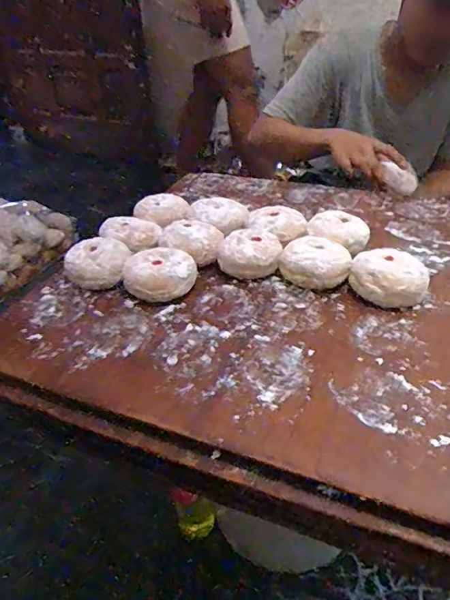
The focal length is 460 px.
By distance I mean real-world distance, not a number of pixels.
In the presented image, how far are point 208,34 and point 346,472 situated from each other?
142.6cm

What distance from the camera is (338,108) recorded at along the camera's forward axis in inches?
42.41

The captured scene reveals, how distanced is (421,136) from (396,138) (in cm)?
5.3

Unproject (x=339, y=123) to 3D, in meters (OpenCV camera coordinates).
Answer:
(0.270, -0.418, 1.087)

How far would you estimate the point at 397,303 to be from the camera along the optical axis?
20.17 inches

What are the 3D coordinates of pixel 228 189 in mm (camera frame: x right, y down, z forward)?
(7, -196, 820)

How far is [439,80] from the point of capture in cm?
97.6

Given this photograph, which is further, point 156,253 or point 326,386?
point 156,253

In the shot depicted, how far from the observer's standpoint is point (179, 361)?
46.3 centimetres

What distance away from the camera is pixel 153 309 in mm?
534

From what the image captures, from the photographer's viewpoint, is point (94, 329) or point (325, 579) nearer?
point (94, 329)

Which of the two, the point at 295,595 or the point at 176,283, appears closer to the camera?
the point at 176,283

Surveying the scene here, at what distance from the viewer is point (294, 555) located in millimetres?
770

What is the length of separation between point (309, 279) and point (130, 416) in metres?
0.26

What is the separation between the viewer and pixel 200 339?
0.49m

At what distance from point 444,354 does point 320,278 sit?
0.506 ft

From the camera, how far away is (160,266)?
1.773 feet

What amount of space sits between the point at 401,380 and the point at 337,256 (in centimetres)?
17.5

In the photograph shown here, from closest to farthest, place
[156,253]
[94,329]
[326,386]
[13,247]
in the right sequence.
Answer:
1. [326,386]
2. [94,329]
3. [156,253]
4. [13,247]

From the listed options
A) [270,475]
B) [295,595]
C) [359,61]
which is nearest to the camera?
[270,475]

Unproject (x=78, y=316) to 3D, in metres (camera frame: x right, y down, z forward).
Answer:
(-0.168, 0.019, 0.529)

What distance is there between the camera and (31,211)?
1.41m

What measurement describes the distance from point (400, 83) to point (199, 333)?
0.83 metres
